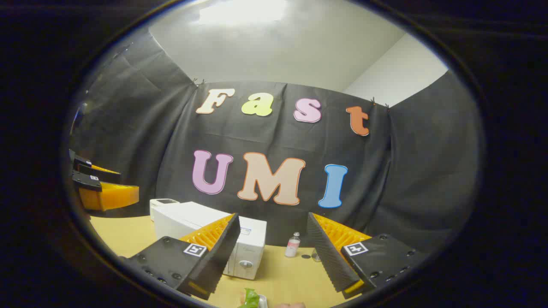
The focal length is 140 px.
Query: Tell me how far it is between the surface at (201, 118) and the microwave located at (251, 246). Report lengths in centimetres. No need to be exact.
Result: 98cm
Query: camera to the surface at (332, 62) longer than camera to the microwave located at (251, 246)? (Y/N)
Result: Y
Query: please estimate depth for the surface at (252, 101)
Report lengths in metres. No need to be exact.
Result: 0.92m
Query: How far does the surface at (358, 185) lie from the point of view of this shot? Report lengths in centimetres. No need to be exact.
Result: 74cm
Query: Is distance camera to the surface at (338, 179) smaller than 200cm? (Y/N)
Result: Y
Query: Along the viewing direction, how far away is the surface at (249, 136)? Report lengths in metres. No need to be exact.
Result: 0.84m
